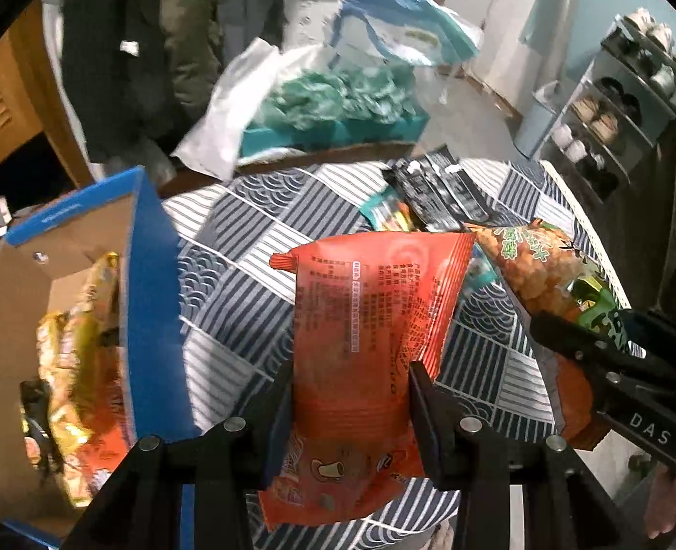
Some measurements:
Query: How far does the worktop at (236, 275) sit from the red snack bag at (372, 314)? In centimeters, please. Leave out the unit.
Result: 20
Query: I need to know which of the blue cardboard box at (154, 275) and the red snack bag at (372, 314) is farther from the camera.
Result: blue cardboard box
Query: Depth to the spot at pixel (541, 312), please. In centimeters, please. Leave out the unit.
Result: 14
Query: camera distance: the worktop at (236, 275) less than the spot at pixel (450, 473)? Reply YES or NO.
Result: NO
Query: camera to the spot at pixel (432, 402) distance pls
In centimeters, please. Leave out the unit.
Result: 9
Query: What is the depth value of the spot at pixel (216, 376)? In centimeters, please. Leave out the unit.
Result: 23
